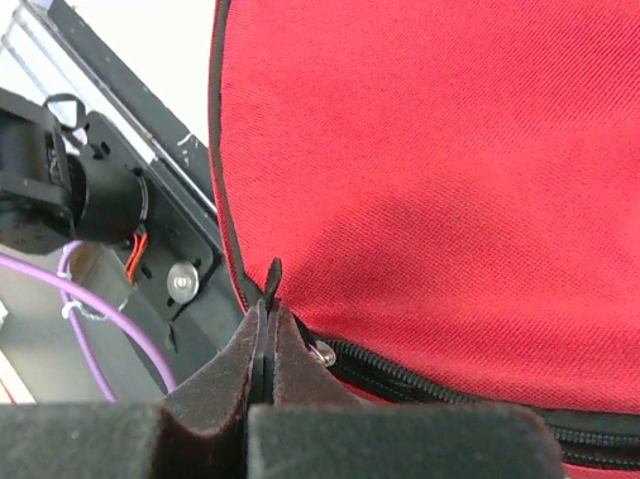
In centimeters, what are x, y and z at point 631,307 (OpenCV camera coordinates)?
(9.5, 2.1, 15.5)

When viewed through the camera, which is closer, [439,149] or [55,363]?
[439,149]

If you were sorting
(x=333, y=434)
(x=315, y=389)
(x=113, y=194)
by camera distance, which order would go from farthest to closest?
(x=113, y=194), (x=315, y=389), (x=333, y=434)

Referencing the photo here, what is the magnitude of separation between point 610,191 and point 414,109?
62mm

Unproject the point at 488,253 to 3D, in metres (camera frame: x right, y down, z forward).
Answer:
(0.050, 0.004, 0.152)

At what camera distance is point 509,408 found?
3.6 cm

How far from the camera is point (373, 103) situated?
0.502 feet

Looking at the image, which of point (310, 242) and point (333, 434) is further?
point (310, 242)

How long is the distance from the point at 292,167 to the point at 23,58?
1.584 ft

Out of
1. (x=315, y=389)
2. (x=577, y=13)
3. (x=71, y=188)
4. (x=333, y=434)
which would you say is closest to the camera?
(x=333, y=434)

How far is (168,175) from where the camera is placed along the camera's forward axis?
0.381m

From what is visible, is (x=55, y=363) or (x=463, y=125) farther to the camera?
(x=55, y=363)

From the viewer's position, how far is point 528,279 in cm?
15.4

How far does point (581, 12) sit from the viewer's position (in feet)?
0.465

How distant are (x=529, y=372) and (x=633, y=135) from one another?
7.6 cm

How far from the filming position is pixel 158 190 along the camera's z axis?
1.230 ft

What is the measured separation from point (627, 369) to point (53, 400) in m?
0.441

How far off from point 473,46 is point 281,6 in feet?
0.200

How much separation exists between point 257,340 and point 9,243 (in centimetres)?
25.2

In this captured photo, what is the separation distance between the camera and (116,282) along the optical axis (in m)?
0.402

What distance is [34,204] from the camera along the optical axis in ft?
0.902

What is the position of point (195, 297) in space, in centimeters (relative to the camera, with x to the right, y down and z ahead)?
(-9.1, 4.2, 35.7)

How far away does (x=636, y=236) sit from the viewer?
0.153 m
